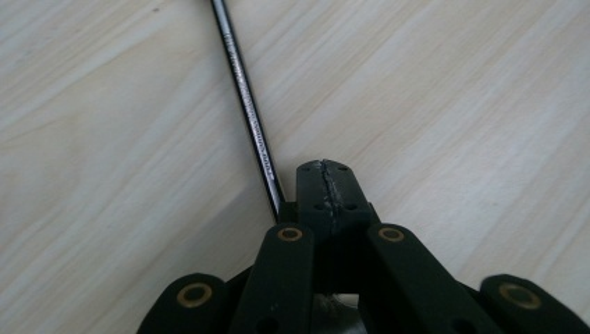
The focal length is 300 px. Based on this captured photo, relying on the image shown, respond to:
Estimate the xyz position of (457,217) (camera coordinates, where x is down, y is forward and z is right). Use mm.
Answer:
(20, 120, 65)

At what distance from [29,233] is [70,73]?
0.063 m

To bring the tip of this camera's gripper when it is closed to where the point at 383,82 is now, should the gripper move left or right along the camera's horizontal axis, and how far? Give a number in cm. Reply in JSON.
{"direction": "right", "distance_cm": 2.7}

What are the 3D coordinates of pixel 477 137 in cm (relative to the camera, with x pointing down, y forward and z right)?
(-1.3, 12.5, 7.6)

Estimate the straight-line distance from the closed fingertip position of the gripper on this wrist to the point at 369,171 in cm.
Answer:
2.2

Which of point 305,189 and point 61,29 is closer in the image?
point 305,189

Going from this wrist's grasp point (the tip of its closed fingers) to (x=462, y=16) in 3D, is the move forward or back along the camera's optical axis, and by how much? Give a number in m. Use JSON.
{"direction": "forward", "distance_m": 0.018}

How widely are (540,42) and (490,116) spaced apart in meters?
0.043

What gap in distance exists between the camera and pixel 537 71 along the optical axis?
5.13 inches

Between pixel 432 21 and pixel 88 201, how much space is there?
15.8 cm

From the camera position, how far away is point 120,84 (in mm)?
119

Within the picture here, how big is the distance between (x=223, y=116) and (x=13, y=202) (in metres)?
0.083

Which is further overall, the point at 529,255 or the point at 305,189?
the point at 529,255

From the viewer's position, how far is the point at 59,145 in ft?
0.376

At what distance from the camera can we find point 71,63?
119mm

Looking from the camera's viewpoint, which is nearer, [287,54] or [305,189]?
[305,189]

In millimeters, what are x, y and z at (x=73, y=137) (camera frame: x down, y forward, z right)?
(-12, 115, -85)

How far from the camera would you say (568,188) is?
0.124 m

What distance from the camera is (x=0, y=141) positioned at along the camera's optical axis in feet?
0.372

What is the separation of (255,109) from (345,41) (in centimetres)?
4.9

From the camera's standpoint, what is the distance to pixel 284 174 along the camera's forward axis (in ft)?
0.388

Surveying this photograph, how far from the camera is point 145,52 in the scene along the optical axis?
122mm

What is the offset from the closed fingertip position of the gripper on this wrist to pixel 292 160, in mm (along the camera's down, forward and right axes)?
(-10, 6, -10)

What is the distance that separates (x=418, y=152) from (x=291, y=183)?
0.174 feet

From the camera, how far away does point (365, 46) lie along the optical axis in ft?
0.418
